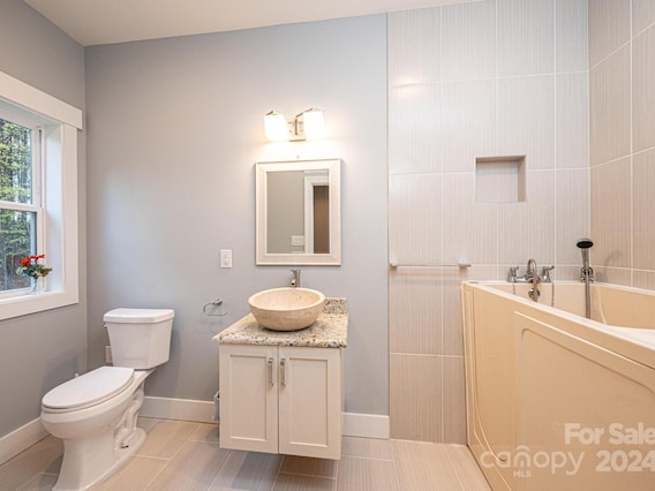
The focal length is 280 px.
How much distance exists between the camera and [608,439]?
2.52 feet

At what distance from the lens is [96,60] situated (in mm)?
1930

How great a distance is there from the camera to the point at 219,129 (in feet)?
6.09

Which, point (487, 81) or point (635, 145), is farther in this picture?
point (487, 81)

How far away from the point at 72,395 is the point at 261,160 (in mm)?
1588

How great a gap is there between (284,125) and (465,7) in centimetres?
125

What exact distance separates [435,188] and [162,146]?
1846mm

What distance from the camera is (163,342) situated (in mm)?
1766

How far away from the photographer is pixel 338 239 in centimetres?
176

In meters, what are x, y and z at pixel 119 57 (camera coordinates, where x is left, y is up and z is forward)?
(1.48, 1.34, 1.91)

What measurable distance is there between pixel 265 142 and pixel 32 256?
5.42 ft

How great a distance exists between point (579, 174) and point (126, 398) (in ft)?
9.06

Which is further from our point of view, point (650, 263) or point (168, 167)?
point (168, 167)

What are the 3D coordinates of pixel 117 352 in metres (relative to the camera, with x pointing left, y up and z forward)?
(1.33, -0.67, 1.70)

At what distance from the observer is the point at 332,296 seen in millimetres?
1789

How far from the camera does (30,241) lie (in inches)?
68.8

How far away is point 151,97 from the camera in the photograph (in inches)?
74.9

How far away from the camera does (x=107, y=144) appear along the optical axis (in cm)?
193

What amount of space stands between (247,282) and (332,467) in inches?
44.9

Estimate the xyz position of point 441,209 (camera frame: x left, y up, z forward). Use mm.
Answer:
(-676, 219, 1721)

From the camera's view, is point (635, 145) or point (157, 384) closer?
point (635, 145)
